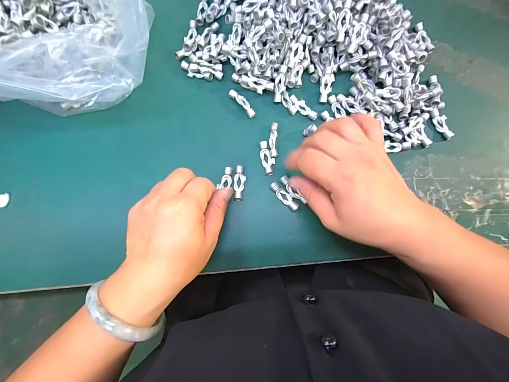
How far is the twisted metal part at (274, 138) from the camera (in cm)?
27.6
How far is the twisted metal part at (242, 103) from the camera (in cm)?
28.3
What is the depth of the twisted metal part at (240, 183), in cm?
27.0
